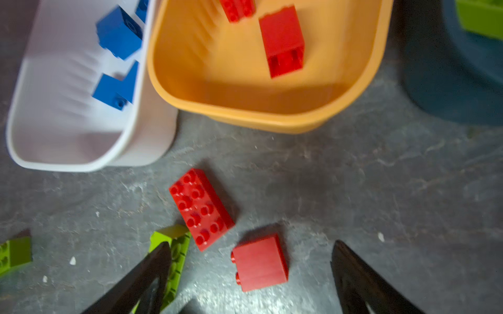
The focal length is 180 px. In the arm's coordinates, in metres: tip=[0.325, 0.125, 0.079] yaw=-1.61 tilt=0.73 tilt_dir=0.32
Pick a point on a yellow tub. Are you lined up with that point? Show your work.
Yellow tub: at (208, 70)
Going straight down, the gripper lands at: (269, 228)
Error right in the image ≈ -0.061 m
Error up in the image ≈ 0.155 m
Image right, in the arm's axes = (cos(yaw), sin(yaw)) = (cos(-1.61), sin(-1.61)) = (-0.039, -0.999)
Image up, in the arm's axes = (-sin(yaw), cos(yaw)) = (0.999, -0.039)
Move = error right · image right + error up · image up = -0.061 · (-0.039, -0.999) + 0.155 · (0.999, -0.039) = (0.157, 0.055) m
New position = tip + move = (0.325, 0.125) + (0.157, 0.055) = (0.482, 0.180) m
Distance to move = √(0.157² + 0.055²) = 0.166 m
Lined up (within 0.02 m)? 0.166 ≥ 0.02, so no
